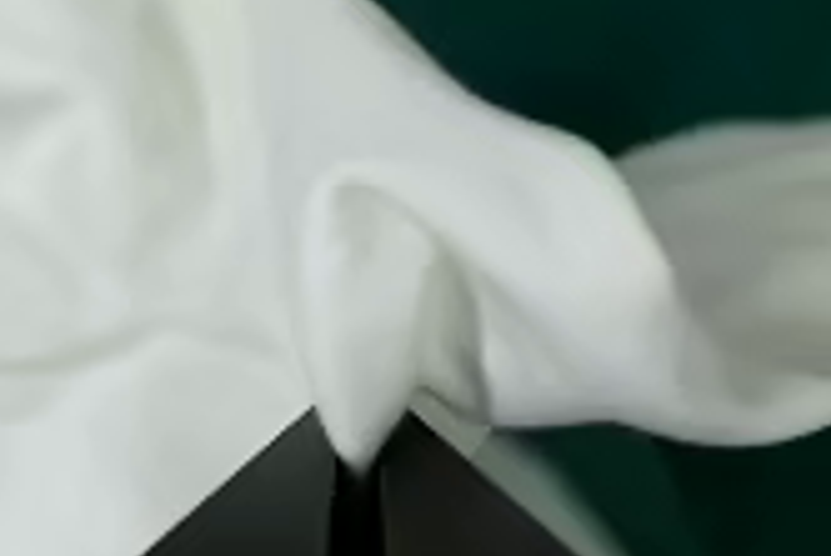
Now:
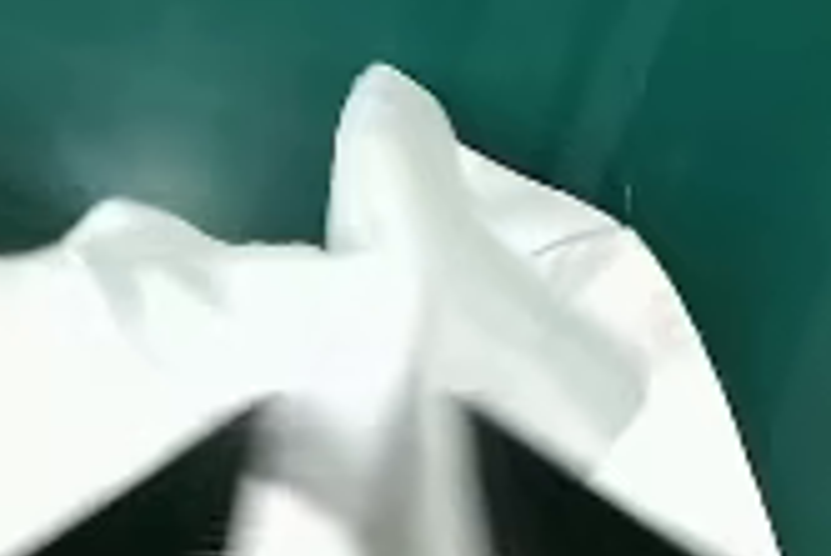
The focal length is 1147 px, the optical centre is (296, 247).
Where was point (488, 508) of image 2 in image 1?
on the gripper
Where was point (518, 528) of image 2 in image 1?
on the gripper
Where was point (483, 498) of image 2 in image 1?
on the gripper
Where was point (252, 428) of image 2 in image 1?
on the gripper
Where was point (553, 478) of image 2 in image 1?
on the gripper
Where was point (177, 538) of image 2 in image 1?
on the gripper
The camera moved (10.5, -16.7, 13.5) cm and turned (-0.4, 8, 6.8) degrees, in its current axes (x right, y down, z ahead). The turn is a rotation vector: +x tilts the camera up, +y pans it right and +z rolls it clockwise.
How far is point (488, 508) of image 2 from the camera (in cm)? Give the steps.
In image 1: it moves with the camera, so can't triangulate
Depth by eye ≈ 12.8 cm
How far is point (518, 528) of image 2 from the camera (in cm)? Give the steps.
In image 1: it moves with the camera, so can't triangulate
Depth by eye ≈ 12.0 cm
